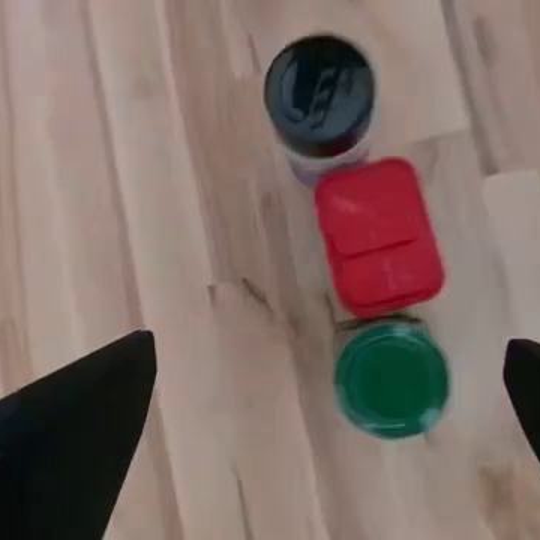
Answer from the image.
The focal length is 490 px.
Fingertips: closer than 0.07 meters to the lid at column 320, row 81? No.
